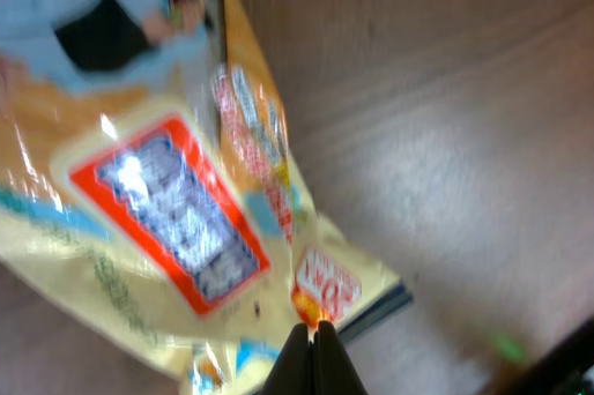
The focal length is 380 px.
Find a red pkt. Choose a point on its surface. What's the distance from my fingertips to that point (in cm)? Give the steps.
Where the fingertips would meet: pixel (312, 341), depth ~ 9.5 cm
Red pkt: pixel (149, 180), depth ~ 15.6 cm
Ahead = object depth - fingertip depth = 15.6 - 9.5 = 6.1 cm
Right of the fingertips ~ -6.9 cm
Down from the fingertips ~ -4.5 cm
Total distance = sqrt(ahead**2 + right**2 + down**2) = sqrt(6.1**2 + (-6.9)**2 + (-4.5)**2) = 10.3 cm
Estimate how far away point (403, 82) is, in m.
0.207
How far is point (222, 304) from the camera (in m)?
0.181
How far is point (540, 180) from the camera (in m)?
0.286
